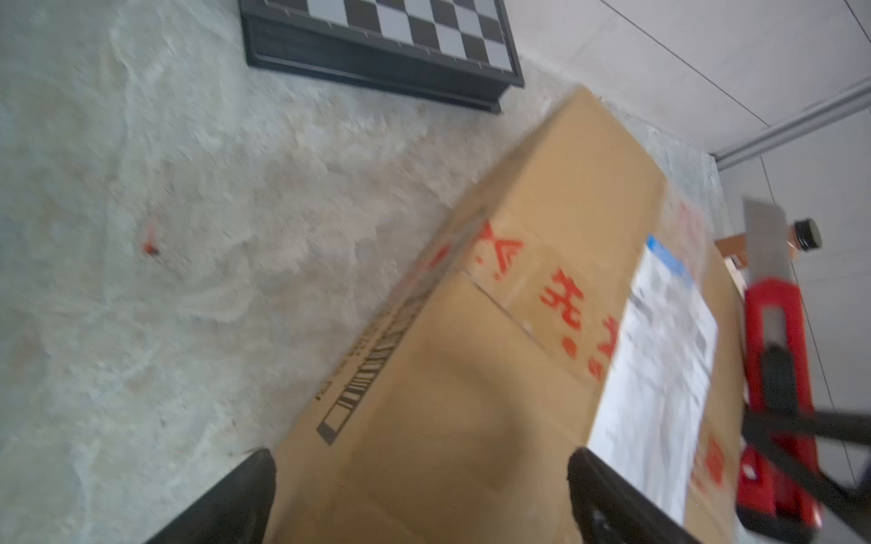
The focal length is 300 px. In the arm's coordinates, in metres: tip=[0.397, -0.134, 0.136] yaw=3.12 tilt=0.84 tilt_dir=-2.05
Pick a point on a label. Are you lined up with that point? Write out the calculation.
Label: at (660, 352)
Spot straight below the gripper: (333, 421)
Offset right in the picture ~ 0.136 m
Offset up in the picture ~ 0.035 m
Picture right, in the arm's axes = (cos(yaw), sin(yaw)) = (cos(3.12), sin(3.12)) = (-1.000, 0.022)
Picture up, in the arm's axes = (-sin(yaw), cos(yaw)) = (-0.022, -1.000)
Move = offset right * picture right + offset up * picture up = 0.136 * (-1.000, 0.022) + 0.035 * (-0.022, -1.000) = (-0.137, -0.032) m
Goal = tip + move = (0.397, -0.134) + (-0.137, -0.032) = (0.260, -0.166) m
Length of the move = sqrt((-0.137)**2 + (-0.032)**2) = 0.141 m
Lined up (within 0.02 m)? 0.141 >= 0.02, so no
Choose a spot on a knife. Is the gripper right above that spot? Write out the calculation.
Knife: at (777, 330)
Spot straight below the gripper: (333, 421)
Offset right in the picture ~ 0.240 m
Offset up in the picture ~ 0.050 m
Picture right, in the arm's axes = (cos(yaw), sin(yaw)) = (cos(3.12), sin(3.12)) = (-1.000, 0.022)
Picture up, in the arm's axes = (-sin(yaw), cos(yaw)) = (-0.022, -1.000)
Move = offset right * picture right + offset up * picture up = 0.240 * (-1.000, 0.022) + 0.050 * (-0.022, -1.000) = (-0.241, -0.045) m
Goal = tip + move = (0.397, -0.134) + (-0.241, -0.045) = (0.156, -0.179) m
Length of the move = sqrt((-0.241)**2 + (-0.045)**2) = 0.245 m
Lined up (within 0.02 m)? 0.245 >= 0.02, so no
